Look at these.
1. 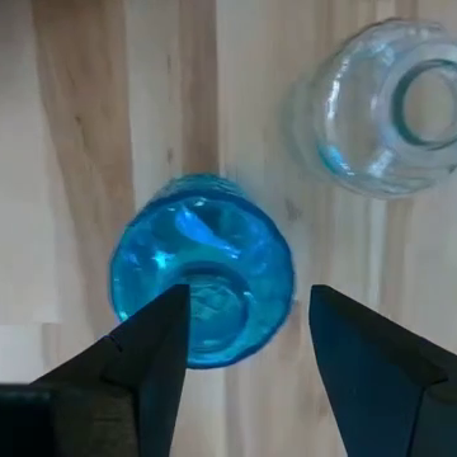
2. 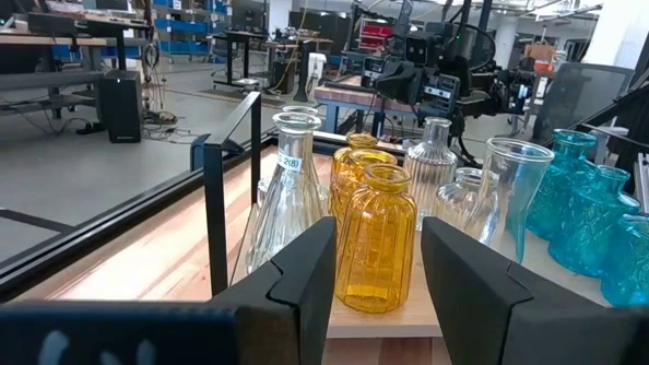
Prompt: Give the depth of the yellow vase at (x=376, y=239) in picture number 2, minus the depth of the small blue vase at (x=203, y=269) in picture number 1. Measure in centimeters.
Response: 14.3

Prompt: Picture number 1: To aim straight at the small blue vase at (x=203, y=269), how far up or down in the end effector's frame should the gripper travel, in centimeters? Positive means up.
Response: 0.2

